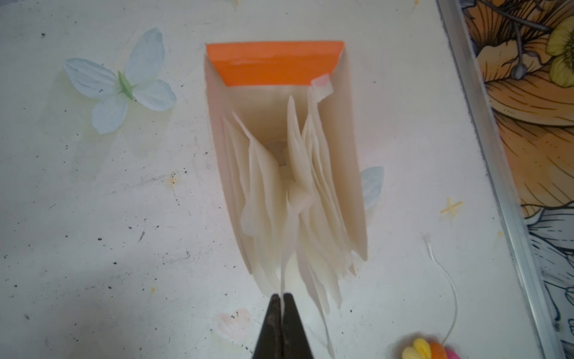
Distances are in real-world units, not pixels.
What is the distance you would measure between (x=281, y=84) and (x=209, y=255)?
17.1 cm

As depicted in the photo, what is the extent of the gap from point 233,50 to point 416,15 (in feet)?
0.80

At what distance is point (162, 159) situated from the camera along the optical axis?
20.6cm

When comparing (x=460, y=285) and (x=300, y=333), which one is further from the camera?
(x=460, y=285)

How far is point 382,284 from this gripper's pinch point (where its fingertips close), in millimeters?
152

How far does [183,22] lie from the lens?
8.32 inches

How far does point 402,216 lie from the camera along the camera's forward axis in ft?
0.67

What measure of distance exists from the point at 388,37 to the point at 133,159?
0.29 metres

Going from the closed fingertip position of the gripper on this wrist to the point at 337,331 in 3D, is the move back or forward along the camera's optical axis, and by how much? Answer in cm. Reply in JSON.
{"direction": "forward", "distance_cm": 10.4}

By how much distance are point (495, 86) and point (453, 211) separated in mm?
170

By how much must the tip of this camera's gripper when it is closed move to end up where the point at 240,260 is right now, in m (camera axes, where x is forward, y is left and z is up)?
(0.107, 0.040, -0.016)

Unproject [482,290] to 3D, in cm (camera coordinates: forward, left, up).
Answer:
(20.1, -20.2, -9.4)

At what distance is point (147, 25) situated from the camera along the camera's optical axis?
0.693ft

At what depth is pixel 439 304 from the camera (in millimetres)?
200

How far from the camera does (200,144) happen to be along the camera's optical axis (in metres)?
0.21

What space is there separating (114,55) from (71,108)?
0.07 m

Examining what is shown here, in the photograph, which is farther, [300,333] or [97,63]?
[97,63]

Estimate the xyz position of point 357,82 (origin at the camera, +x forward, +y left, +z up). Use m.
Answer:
(0.210, -0.080, 0.105)

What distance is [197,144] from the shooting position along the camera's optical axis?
0.21 metres

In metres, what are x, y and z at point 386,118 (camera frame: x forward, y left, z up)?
(0.208, -0.108, 0.069)

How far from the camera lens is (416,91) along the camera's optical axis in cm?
20.9

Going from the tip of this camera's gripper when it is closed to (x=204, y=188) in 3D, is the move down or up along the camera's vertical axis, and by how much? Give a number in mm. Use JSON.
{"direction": "up", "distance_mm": 52}

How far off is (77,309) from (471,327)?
0.39 m

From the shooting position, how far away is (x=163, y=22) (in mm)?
211

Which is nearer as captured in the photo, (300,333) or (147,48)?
(300,333)
